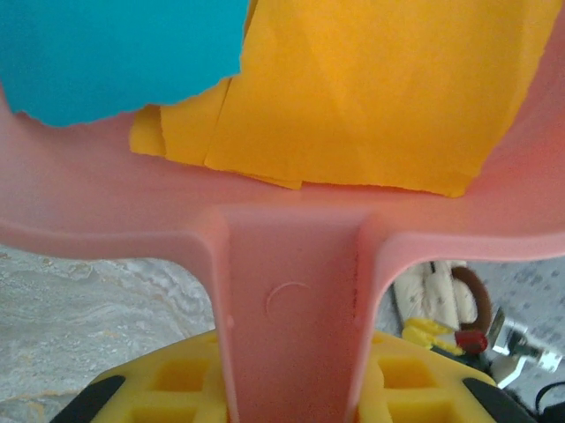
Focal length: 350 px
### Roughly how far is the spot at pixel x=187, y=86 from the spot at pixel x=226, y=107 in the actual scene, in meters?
Around 0.009 meters, point to point.

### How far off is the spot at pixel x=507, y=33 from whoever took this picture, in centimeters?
6.3 centimeters, roughly.

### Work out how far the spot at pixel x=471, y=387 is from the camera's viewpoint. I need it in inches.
Maybe 2.5 inches.

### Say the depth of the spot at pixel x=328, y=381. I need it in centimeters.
6.4 centimeters.

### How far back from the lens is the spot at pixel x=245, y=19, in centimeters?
It's roughly 6.5 centimeters from the lens.

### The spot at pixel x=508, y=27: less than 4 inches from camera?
Yep.

